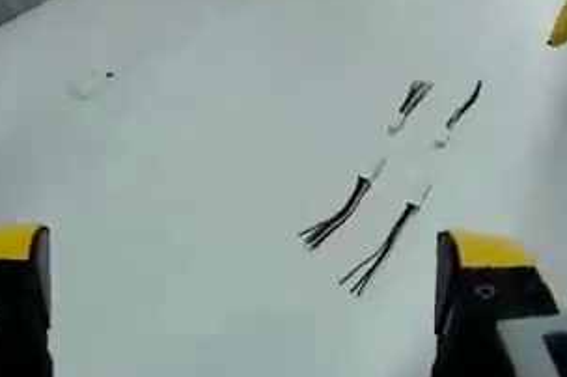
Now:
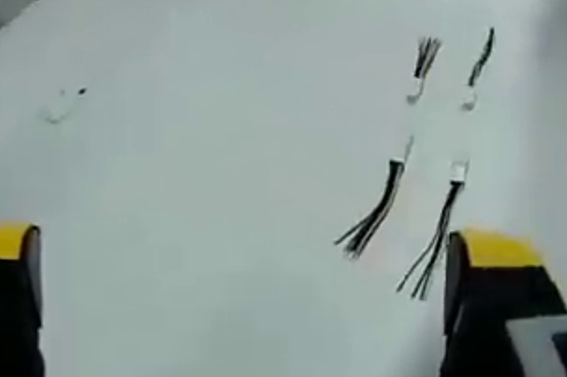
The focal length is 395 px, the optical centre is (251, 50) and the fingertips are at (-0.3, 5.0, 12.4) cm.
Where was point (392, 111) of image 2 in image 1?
[371, 136]
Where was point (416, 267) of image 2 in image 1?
[360, 269]
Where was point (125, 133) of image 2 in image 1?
[142, 117]
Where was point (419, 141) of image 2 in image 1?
[389, 166]
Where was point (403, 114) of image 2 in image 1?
[381, 142]
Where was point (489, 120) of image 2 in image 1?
[456, 159]
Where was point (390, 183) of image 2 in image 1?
[355, 196]
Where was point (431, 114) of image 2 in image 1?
[406, 146]
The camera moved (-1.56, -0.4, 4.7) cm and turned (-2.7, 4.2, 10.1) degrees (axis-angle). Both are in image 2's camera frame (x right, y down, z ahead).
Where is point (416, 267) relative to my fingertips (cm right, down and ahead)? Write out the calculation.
In image 1: (360, 269)
Lens distortion: too large to triangulate
Estimated depth ≈ 17.8 cm
Right of the camera ≈ 9.0 cm
Down from the camera ≈ 11.9 cm
Offset = (right, down, depth) - fingertips = (9.0, 11.9, 17.8) - (-0.3, 5.0, 12.4) = (9.3, 6.9, 5.4) cm
Between the fingers? no
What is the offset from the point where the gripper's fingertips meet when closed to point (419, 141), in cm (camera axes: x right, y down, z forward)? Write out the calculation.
In image 1: (389, 166)
Lens distortion: large, but it has little effect on this depth
Without the rotation = (389, 166) rotated by (2.7, -4.2, -10.1) degrees = (372, 121)
Parallax in x = 372 - 419 = -47 px
Pixels from centre = 372 - 251 = 121 px
Depth = (focal length · move right - pixels from centre · move ahead) / parallax = (395 · (-1.56) - 121 · 4.7) / (-47) = (-616.2 - 568.7) / (-47) = -1184.9 / (-47) = 25.2 cm
Right of the camera ≈ 11.7 cm
Down from the camera ≈ 6.3 cm
Offset = (right, down, depth) - fingertips = (11.7, 6.3, 25.2) - (-0.3, 5.0, 12.4) = (12.0, 1.3, 12.8) cm
Between the fingers? no
